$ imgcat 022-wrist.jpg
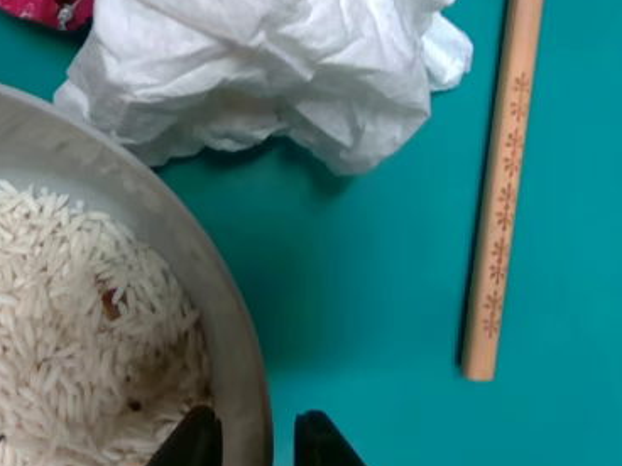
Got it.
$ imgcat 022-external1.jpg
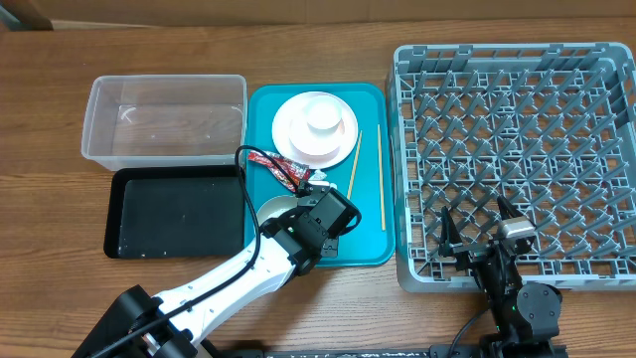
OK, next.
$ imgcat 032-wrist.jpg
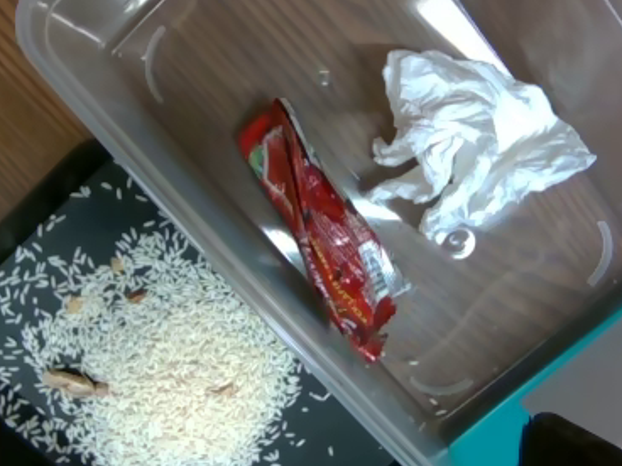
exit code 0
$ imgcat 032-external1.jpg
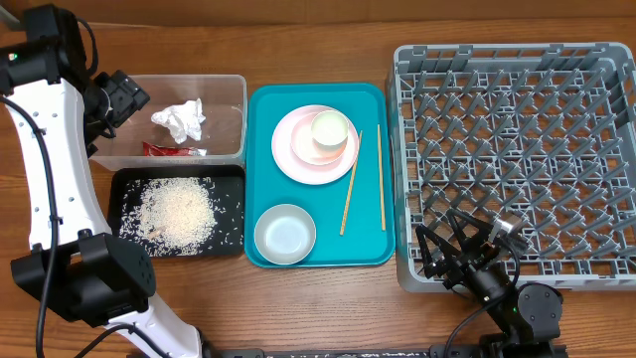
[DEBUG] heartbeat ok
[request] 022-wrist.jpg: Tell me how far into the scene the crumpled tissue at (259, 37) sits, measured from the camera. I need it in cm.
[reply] 8.0 centimeters
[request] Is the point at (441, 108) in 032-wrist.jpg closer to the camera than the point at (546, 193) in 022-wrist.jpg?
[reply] no
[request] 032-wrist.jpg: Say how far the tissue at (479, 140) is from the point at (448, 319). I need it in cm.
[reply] 12.1 centimeters
